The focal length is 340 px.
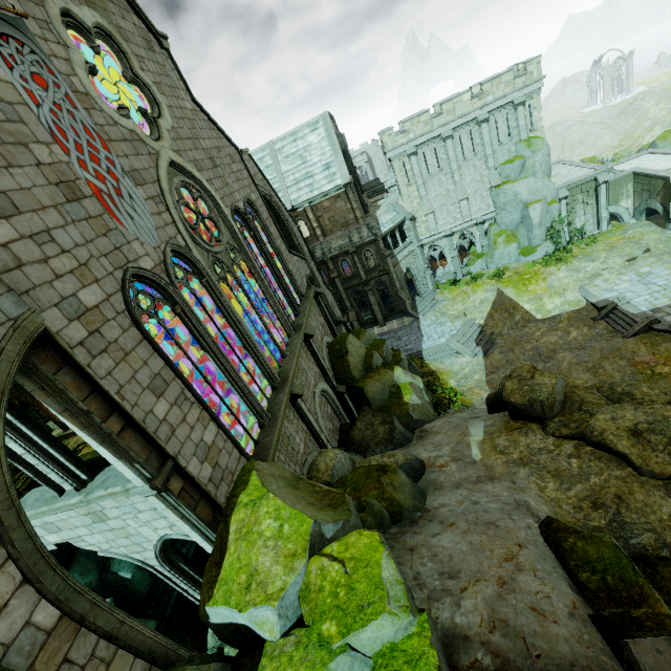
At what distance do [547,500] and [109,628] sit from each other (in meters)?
12.1

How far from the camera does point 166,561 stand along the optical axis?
1013 cm

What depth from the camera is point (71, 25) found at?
10062 mm

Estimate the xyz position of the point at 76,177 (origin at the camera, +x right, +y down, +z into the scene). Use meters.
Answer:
(-6.31, -3.84, 8.16)

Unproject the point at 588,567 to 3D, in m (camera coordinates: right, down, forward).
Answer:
(5.58, 5.12, 7.40)

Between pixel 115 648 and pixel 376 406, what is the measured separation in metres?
16.0

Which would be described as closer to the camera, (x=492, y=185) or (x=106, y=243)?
(x=106, y=243)

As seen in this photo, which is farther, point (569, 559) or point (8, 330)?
point (569, 559)

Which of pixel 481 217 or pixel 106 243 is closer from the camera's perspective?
pixel 106 243

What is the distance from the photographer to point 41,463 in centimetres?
807

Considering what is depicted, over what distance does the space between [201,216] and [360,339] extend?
44.9 ft

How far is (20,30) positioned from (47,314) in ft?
24.0

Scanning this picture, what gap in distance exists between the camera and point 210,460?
9.30 meters

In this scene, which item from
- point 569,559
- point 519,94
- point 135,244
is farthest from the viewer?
point 519,94

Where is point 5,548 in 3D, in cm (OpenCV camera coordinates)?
(-465, 301, 473)

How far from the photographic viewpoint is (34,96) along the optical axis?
7.79 meters

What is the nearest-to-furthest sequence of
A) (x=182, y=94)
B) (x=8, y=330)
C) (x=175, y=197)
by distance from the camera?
(x=8, y=330)
(x=175, y=197)
(x=182, y=94)

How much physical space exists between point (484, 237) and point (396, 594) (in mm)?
35876

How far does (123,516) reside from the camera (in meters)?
8.93

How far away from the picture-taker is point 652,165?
102 feet

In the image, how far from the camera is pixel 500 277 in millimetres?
33438

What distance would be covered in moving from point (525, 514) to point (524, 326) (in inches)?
908

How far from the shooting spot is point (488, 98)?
2923 centimetres
